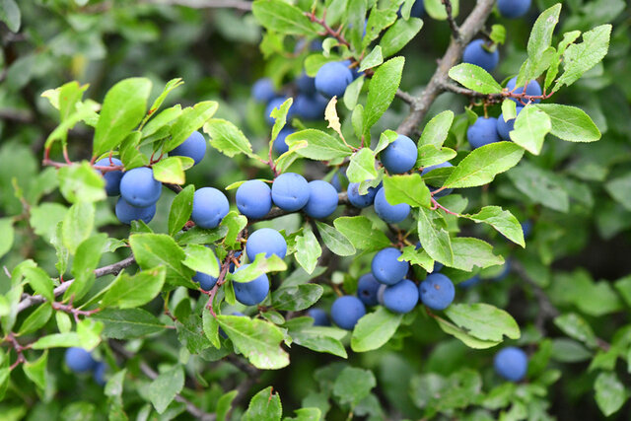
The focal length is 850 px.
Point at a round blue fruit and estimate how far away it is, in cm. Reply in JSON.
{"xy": [140, 187], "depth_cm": 25.8}
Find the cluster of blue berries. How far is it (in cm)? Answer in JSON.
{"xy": [144, 182], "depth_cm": 25.8}
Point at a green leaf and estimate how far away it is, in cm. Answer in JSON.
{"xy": [484, 165], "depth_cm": 26.9}
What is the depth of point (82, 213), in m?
0.25
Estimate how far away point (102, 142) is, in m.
0.25
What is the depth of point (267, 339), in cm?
25.3
